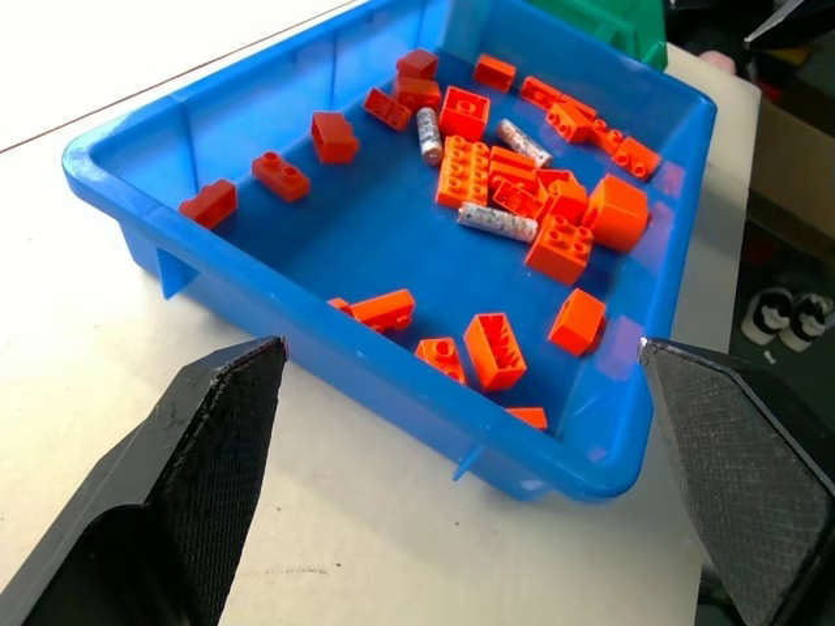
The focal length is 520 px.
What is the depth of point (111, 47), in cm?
30.0
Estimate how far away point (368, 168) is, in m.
0.30
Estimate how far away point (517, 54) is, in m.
0.40
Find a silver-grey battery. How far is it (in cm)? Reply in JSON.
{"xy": [483, 218], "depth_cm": 28.8}
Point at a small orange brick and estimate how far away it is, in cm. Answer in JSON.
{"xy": [581, 322], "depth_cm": 25.3}
